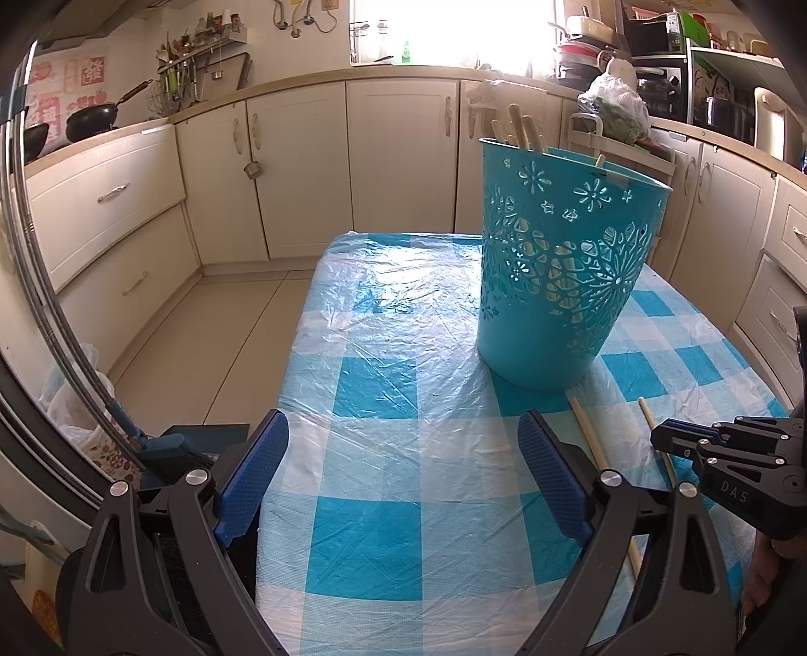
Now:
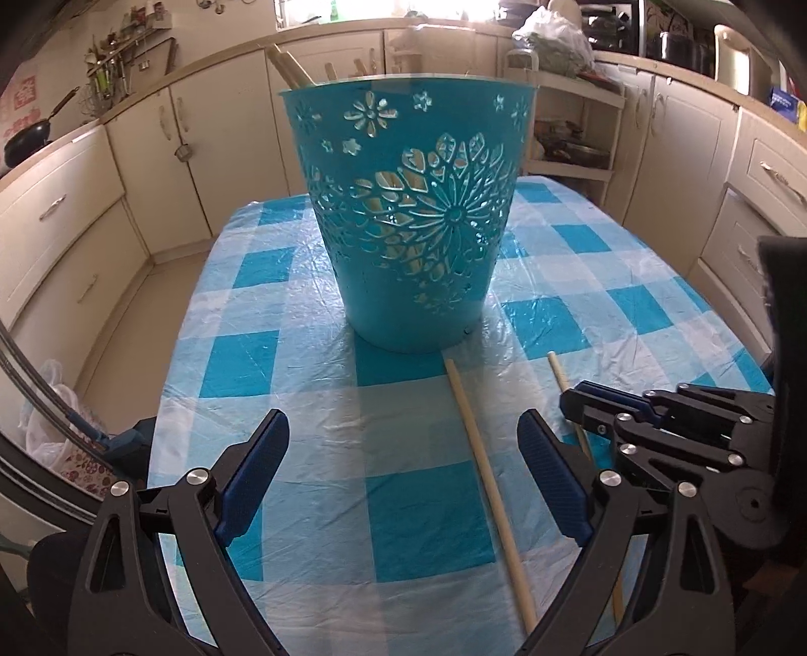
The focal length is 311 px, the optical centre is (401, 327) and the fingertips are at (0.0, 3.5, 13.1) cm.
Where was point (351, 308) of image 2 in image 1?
[494, 347]
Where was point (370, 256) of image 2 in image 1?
[549, 303]
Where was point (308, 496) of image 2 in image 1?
[469, 514]
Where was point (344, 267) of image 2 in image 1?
[514, 310]
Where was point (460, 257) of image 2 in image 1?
[608, 312]
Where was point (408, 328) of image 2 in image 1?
[550, 368]
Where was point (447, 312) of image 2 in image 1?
[582, 357]
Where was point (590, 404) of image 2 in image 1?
[677, 435]
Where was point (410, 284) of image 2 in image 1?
[570, 331]
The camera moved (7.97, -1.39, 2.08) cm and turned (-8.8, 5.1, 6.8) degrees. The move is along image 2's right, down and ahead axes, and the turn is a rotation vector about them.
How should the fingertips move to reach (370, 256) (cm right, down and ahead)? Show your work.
In image 1: (549, 303)
Lens distortion: too large to triangulate
Depth: about 14.3 cm
Right of the camera = (x - centre x) * depth / focal length = (370 - 401) * 14.3 / 311 = -1.4 cm
Down from the camera = (y - centre y) * depth / focal length = (256 - 327) * 14.3 / 311 = -3.3 cm
From the fingertips = (right, down, depth) - fingertips = (-1.4, -3.3, 14.3) - (0.0, 3.5, 13.1) = (-1.4, -6.8, 1.2) cm
Is that point where the fingertips would close? no
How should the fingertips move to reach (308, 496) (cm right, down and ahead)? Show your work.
In image 1: (469, 514)
Lens distortion: too large to triangulate
Depth: about 13.6 cm
Right of the camera: about -4.7 cm
Down from the camera: about 8.6 cm
From the fingertips = (right, down, depth) - fingertips = (-4.7, 8.6, 13.6) - (0.0, 3.5, 13.1) = (-4.7, 5.1, 0.5) cm
Is that point where the fingertips would close? no
